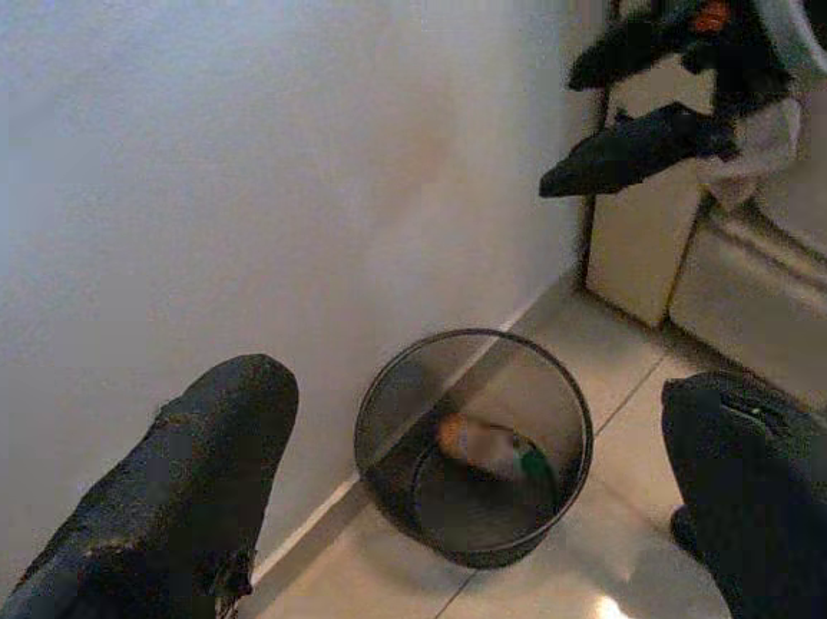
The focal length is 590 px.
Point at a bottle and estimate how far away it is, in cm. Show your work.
Pixel: (489, 447)
Edge pixels: (439, 427), (552, 472)
Size in the image = √((552 - 439)² + (472 - 427)²) = 122 px
True size ≈ 16.5 cm
Depth = focal length · true size / size in the image = 590 · 16.5 / 122 = 79.8 cm
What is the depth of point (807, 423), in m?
0.074
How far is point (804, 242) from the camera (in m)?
0.651
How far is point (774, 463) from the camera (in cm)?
7.1
